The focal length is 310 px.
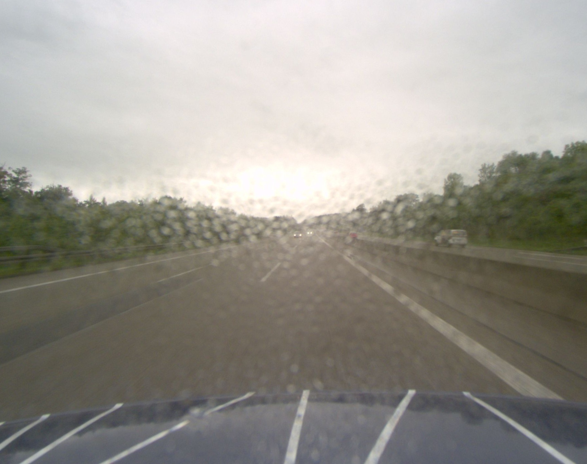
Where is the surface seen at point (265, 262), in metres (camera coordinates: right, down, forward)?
(-1.45, 1.68, 16.90)

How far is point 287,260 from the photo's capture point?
17.9m

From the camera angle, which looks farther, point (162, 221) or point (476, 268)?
point (162, 221)

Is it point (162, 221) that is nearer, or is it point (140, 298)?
point (140, 298)

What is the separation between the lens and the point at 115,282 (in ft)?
38.2

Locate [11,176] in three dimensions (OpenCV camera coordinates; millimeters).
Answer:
(-66892, -13028, 77478)

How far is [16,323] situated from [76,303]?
5.54ft

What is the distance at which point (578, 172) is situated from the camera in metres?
41.2

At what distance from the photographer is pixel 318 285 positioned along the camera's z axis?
931 centimetres

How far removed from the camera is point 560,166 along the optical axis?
1769 inches

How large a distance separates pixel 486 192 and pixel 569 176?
16858 mm

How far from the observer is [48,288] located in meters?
10.6

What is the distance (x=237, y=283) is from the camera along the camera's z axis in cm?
1064

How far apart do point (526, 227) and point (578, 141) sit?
115 ft

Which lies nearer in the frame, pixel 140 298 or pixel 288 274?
pixel 140 298

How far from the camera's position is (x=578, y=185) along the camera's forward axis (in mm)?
37053

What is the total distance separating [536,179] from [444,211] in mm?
20498

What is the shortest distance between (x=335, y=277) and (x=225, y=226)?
54.7 meters

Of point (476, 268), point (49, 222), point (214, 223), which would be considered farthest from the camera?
point (214, 223)

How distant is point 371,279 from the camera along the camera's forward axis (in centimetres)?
1010

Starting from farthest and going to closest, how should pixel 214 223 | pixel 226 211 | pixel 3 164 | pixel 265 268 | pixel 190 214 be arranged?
pixel 3 164 > pixel 226 211 > pixel 214 223 > pixel 190 214 > pixel 265 268

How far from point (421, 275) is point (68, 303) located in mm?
10703

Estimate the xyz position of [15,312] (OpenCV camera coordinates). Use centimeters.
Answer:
(-640, 186, 749)
